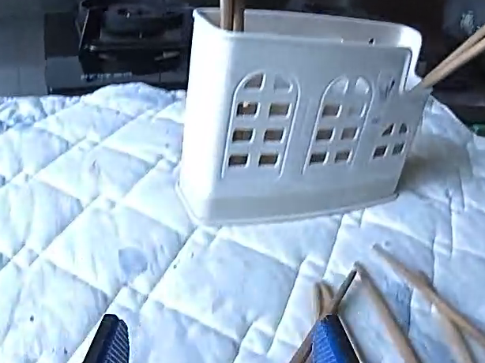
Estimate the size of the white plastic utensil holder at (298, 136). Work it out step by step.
Real size ≈ 15.6 cm
Edge pixels: (296, 217), (315, 15)
Size in the image = √((315 − 296)² + (217 − 15)²) = 203 px
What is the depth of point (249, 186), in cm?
34.5
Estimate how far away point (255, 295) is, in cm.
29.9
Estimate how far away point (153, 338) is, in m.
0.262
